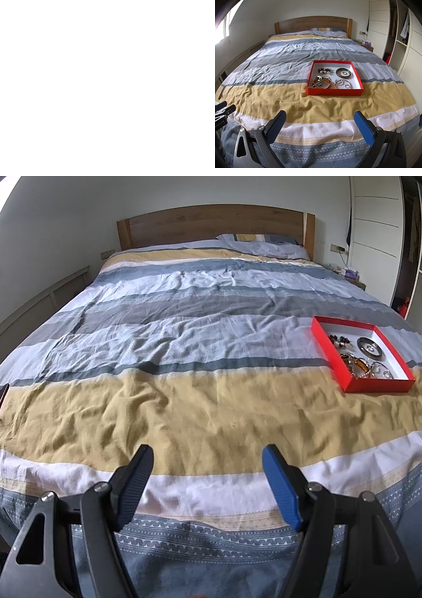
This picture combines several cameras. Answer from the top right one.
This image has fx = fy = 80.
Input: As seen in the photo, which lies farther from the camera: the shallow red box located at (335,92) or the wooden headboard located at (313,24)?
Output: The wooden headboard.
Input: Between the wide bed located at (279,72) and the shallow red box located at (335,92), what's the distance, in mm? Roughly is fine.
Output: Approx. 317 mm.
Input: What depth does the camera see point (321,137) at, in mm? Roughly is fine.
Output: Approx. 166 mm.
